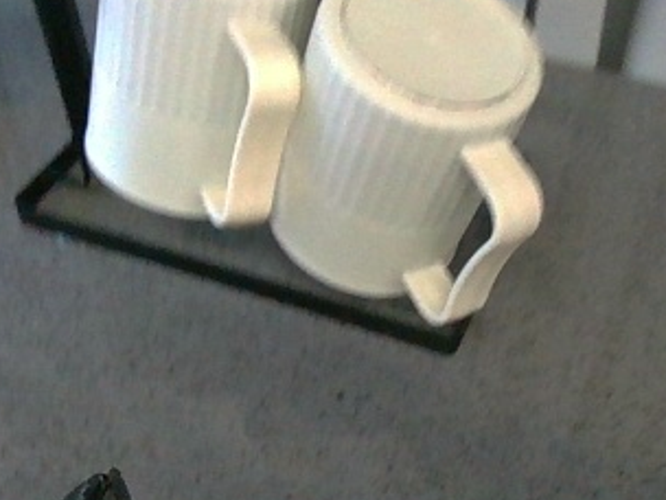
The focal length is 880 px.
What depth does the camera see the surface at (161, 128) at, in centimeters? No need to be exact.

approx. 33 centimeters

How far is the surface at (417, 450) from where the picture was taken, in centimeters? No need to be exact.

approx. 35 centimeters

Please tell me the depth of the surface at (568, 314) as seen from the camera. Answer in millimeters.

approx. 401 millimeters

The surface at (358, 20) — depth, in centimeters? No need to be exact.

approx. 28 centimeters

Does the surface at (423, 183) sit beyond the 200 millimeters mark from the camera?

yep

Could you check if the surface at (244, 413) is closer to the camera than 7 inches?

nope

